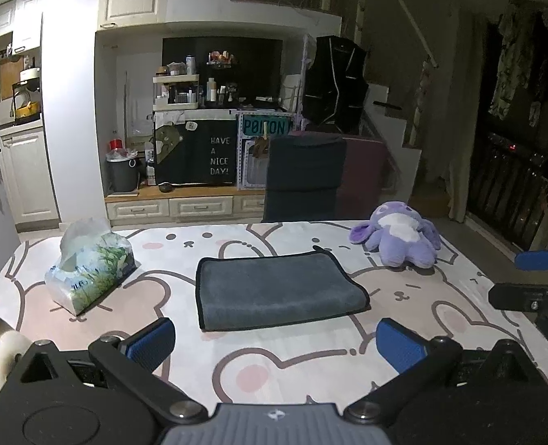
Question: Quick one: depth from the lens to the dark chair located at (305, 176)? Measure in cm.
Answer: 144.6

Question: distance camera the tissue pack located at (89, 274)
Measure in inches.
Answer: 18.3

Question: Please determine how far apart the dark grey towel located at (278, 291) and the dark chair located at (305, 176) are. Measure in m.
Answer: 0.963

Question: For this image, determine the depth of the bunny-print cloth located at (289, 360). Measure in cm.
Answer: 42.9

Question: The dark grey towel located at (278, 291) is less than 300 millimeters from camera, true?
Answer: Nope.

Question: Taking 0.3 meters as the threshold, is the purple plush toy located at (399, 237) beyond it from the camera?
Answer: Yep.

